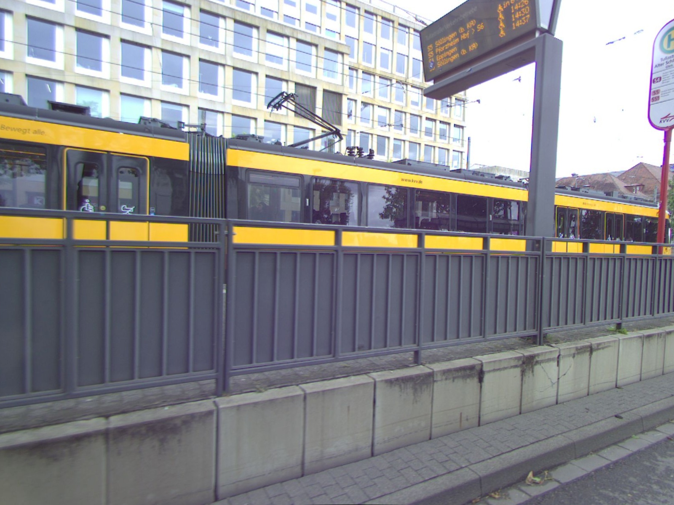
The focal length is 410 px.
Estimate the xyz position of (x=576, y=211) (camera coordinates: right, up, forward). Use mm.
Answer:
(10056, 1660, 16966)

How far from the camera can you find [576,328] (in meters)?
4.24

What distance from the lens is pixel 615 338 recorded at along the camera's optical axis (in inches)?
161

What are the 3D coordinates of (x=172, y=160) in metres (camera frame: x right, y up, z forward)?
(-3.68, 2.01, 9.57)

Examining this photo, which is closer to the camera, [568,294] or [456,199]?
[568,294]

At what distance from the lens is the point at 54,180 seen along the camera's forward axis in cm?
849

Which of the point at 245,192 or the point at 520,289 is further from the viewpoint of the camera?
the point at 245,192

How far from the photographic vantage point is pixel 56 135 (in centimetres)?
847

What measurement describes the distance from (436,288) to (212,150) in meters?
8.36

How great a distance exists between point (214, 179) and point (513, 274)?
8149 mm

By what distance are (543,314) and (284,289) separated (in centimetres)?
259

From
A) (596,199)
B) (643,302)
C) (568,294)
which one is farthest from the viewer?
(596,199)

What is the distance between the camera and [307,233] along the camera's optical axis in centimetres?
1112

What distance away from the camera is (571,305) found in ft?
13.2

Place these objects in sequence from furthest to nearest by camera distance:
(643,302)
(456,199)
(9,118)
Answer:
(456,199)
(9,118)
(643,302)

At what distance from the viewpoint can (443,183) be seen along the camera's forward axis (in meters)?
13.4

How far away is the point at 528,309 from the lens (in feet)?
12.0

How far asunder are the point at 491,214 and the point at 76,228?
12338mm

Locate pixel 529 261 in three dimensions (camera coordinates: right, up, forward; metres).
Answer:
(1.71, -0.08, 3.61)

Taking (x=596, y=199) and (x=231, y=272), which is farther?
(x=596, y=199)

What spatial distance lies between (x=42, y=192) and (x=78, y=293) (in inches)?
312

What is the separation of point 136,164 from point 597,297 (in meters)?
8.89

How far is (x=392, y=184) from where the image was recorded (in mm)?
12416
